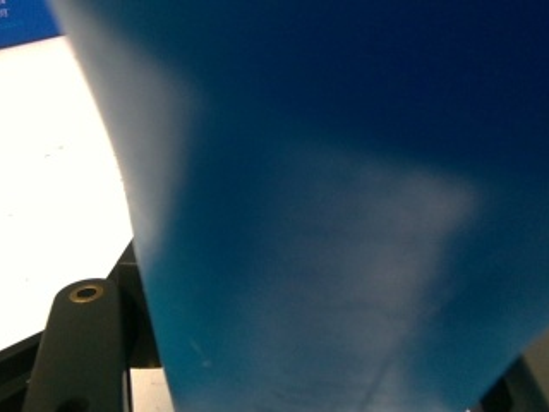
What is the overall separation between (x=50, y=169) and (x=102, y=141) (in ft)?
0.129

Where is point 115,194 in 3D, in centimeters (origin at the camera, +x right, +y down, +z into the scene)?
(-9.5, -0.7, 21.5)

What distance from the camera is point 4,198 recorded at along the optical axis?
204mm

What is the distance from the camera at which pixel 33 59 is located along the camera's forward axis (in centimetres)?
32.4

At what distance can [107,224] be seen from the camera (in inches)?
7.82

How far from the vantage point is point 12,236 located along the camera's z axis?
0.612 ft

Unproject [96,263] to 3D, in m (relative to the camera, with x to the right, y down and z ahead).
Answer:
(-0.089, 0.029, 0.181)

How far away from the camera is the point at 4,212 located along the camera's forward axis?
19.7cm

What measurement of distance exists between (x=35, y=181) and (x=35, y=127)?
2.37 inches

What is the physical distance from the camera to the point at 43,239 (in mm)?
187

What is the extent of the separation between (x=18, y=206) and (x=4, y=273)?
0.152 ft

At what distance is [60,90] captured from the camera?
0.953 feet

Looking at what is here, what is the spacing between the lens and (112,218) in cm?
20.1

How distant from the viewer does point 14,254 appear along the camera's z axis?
179 millimetres

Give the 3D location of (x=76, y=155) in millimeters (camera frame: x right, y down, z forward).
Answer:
(-131, -34, 236)

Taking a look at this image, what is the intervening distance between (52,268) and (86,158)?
3.40 inches
